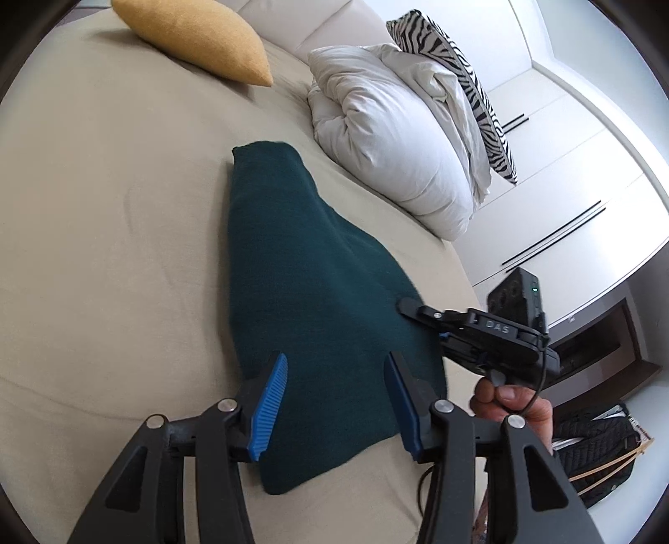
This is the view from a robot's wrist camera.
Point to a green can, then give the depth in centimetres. I can't spot any green can.
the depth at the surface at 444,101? 42.4 centimetres.
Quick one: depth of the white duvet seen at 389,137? 40.6 centimetres.
